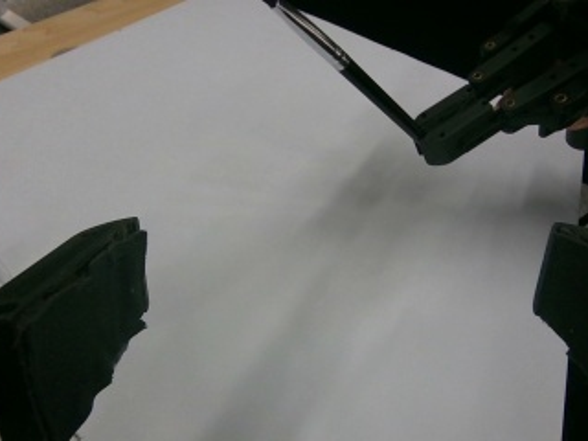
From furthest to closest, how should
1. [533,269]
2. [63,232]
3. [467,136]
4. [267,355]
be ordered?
[533,269] > [63,232] > [267,355] > [467,136]

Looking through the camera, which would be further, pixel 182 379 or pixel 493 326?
pixel 493 326

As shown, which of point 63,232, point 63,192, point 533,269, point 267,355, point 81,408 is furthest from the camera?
point 533,269

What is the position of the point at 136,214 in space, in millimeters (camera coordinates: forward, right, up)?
(287, -112, 5)

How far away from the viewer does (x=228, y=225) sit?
0.961 feet

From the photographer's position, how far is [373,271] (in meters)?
0.288

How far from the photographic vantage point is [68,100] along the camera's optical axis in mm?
353

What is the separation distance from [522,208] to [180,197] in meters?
0.296

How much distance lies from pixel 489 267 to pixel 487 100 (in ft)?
0.460

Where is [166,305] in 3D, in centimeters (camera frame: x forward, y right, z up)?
(24.7, -7.9, -5.3)

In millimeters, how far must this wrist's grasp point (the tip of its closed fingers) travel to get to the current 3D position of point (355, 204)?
218

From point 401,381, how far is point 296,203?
0.149m

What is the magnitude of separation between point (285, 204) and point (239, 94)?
14.6 centimetres

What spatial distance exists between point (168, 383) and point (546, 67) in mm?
271

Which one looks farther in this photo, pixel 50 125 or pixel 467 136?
pixel 50 125

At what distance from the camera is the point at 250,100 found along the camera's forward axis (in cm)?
39.2

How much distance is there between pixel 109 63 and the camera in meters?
0.395

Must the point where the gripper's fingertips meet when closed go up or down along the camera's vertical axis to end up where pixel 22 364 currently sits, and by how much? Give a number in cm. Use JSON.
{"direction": "down", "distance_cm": 1.8}

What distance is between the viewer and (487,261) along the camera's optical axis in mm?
309

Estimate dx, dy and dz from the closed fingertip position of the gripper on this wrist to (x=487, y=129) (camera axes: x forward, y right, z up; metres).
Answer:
(0.100, 0.092, 0.051)

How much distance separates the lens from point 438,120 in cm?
21.8

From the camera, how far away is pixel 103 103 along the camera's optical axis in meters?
0.356

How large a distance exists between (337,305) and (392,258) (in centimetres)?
6.2

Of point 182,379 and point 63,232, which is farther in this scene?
point 63,232

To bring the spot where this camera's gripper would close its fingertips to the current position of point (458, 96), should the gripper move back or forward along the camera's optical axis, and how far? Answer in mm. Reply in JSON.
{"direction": "forward", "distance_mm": 107}

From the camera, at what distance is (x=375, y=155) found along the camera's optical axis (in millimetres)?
368

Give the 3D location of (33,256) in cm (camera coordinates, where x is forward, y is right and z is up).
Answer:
(25.4, -16.4, -2.3)
